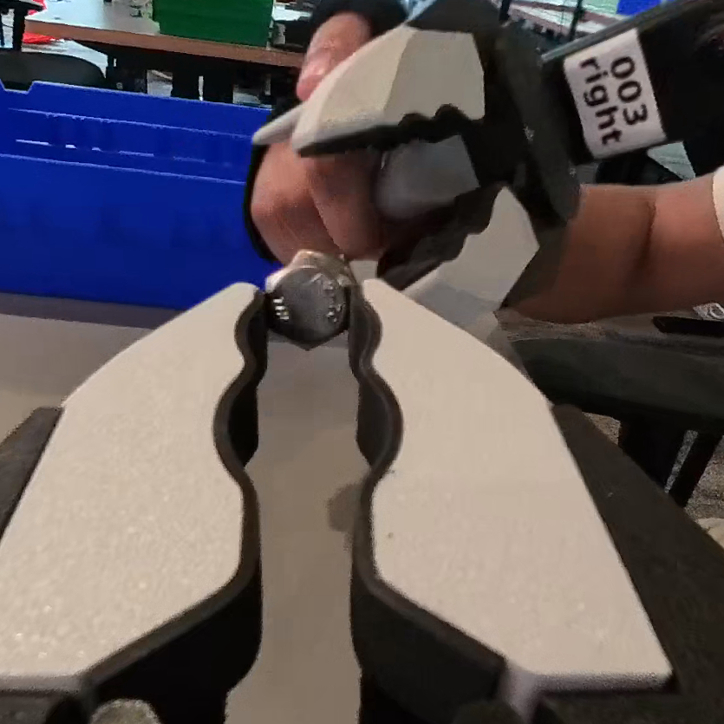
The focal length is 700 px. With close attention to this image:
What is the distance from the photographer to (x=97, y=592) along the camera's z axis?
0.225ft

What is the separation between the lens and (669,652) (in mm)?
68

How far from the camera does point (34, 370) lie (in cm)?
40.3

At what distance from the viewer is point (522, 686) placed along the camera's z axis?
0.211 ft

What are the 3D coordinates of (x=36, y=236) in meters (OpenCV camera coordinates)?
(-0.216, -0.084, 0.441)

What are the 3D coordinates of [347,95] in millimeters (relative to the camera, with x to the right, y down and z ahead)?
(-5, -63, 161)

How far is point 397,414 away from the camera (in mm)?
94

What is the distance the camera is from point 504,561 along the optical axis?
0.247ft

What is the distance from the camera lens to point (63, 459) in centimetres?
8.4

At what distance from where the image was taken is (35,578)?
0.228ft

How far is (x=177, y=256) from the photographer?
460 millimetres
